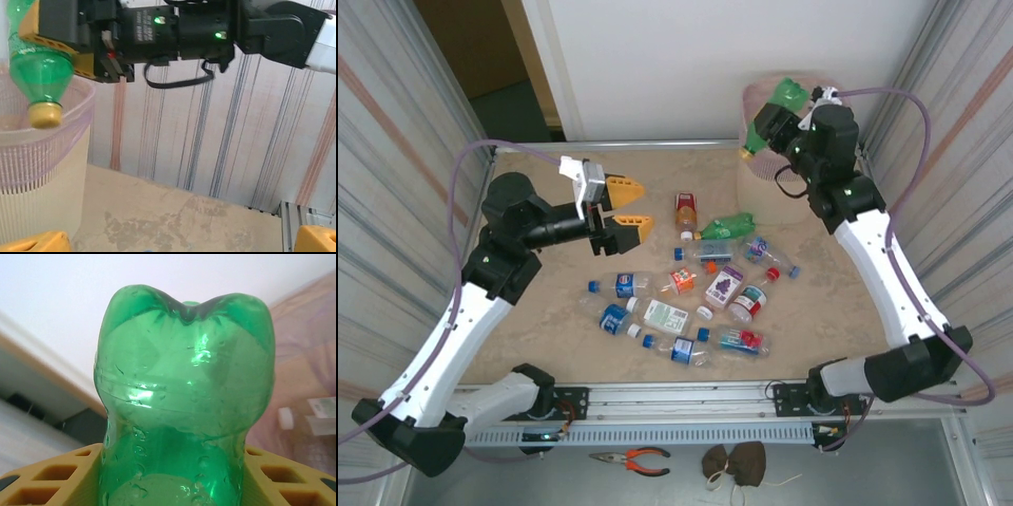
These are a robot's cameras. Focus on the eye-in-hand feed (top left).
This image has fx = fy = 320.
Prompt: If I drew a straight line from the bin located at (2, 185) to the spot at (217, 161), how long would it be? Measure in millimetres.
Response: 544 millimetres

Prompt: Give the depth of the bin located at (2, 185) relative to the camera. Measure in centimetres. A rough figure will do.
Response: 42 centimetres

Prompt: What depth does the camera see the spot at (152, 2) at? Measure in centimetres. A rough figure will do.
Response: 73 centimetres

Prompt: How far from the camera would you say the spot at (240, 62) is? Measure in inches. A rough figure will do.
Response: 29 inches

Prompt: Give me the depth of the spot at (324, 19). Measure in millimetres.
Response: 299 millimetres

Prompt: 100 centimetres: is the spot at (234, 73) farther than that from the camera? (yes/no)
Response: no

